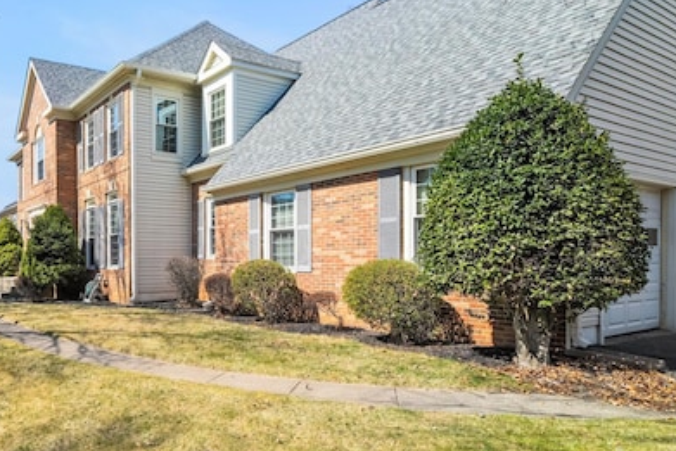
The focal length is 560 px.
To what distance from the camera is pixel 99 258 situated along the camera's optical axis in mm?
17413

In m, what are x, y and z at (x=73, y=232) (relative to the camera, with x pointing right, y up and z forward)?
(-8.22, -0.25, 16.61)

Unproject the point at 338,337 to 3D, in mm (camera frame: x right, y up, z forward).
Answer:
(-49, -1833, 9637)

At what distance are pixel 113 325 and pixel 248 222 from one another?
446cm

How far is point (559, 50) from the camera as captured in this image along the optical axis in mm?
8749

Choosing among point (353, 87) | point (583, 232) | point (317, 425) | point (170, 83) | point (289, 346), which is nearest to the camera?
point (317, 425)

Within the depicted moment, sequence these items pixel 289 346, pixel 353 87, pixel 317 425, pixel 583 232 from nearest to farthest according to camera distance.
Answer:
pixel 317 425, pixel 583 232, pixel 289 346, pixel 353 87

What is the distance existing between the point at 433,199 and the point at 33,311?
9.33 m

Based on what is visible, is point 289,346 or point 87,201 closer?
point 289,346

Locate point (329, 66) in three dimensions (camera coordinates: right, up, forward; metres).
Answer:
(-0.26, 4.41, 15.39)

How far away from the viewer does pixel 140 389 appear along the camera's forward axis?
20.3 feet

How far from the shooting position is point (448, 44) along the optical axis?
11.5 m

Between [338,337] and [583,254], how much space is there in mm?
4209

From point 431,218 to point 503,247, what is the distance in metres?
1.17

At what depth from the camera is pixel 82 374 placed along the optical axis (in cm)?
679

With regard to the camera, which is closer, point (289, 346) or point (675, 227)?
point (289, 346)

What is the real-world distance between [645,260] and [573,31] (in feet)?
12.1

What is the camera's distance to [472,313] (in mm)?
9015

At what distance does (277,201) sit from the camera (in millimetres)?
12924

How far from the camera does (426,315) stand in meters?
8.90

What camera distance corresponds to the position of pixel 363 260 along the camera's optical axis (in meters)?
10.6

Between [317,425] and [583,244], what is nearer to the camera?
[317,425]

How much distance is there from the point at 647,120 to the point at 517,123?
12.7 feet
